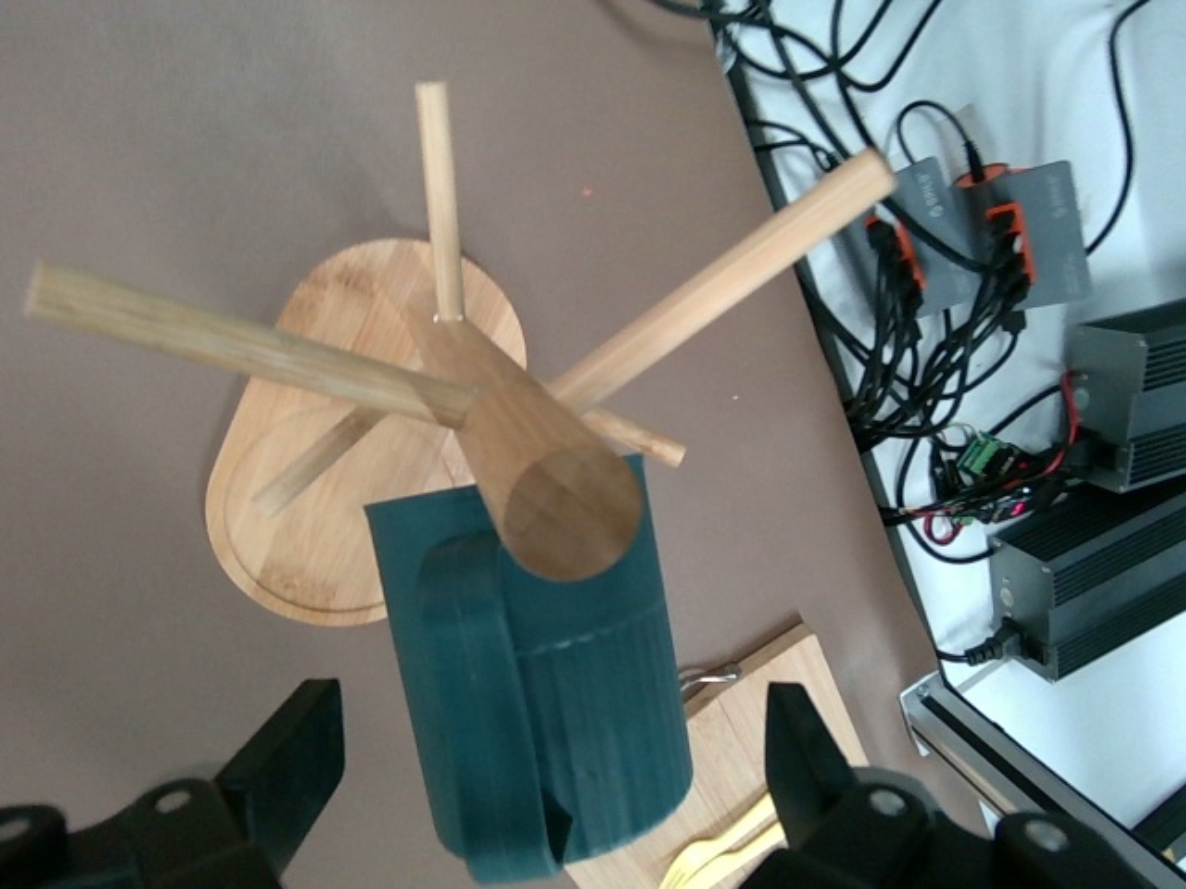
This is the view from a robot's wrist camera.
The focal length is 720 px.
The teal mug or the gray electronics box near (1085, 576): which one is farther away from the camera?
gray electronics box
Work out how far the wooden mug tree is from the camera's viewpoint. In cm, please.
11.5
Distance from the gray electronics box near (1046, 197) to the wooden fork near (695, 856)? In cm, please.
51.2
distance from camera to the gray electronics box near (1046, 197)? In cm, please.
43.3
